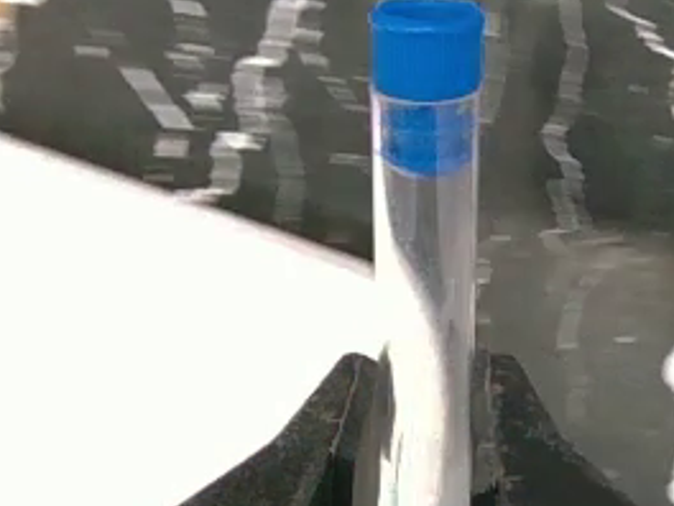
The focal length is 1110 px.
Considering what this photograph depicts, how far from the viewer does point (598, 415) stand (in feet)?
0.81

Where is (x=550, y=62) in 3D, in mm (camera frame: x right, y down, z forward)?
(45, -40, 228)

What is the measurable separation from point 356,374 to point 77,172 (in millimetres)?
149

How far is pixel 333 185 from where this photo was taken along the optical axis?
25.2 cm

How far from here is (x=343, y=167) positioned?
0.25m

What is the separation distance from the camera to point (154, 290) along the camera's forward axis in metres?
0.27

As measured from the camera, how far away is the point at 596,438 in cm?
24.7

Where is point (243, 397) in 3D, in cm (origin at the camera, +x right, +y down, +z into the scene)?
(-2.1, 3.4, 26.9)

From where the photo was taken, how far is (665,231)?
0.23m

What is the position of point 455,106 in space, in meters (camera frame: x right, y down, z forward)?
(0.014, -0.017, 0.128)

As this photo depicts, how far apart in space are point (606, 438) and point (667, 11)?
0.314 feet

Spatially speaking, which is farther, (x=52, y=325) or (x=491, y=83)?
(x=52, y=325)

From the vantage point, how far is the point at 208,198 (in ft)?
0.86

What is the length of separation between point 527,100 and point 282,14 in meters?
0.06

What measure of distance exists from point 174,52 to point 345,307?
0.07 meters

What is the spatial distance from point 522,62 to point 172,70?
0.08 meters

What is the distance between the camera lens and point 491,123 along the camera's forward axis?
235 millimetres

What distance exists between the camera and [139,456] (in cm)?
28.6
